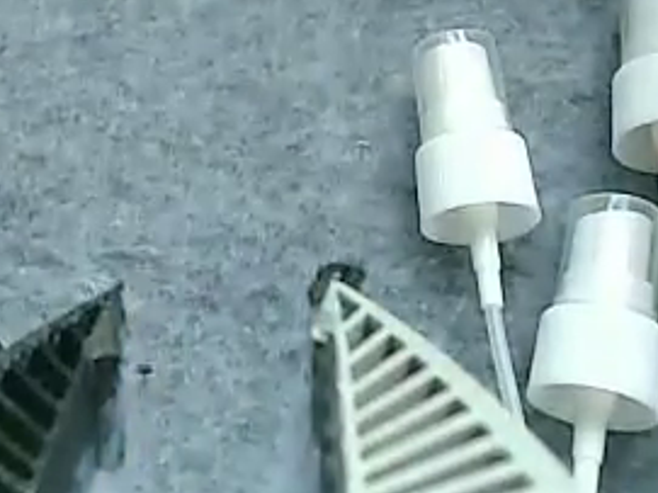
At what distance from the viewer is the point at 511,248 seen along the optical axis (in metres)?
0.234

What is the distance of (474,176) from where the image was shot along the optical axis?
219 mm

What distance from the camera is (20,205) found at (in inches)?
9.24

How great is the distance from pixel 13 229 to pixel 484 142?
101 millimetres

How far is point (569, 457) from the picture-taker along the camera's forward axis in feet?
0.719

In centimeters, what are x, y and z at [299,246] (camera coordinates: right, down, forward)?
(-0.6, 0.0, 23.3)

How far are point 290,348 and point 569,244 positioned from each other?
0.058 meters

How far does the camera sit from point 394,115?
0.804 feet

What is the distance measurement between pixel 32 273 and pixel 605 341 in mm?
114

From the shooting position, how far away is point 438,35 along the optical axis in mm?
231

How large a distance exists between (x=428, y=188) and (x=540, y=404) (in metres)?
0.045

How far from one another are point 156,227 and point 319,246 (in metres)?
0.035

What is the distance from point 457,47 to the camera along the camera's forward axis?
23.1 cm

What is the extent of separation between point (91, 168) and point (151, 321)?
0.038 metres

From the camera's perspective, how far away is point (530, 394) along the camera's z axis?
0.699ft

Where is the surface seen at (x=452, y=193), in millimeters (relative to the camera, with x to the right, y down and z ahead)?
(24, -10, 218)

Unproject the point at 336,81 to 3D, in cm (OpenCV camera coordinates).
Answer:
(0.2, -3.7, 24.8)

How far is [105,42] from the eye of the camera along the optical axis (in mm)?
250
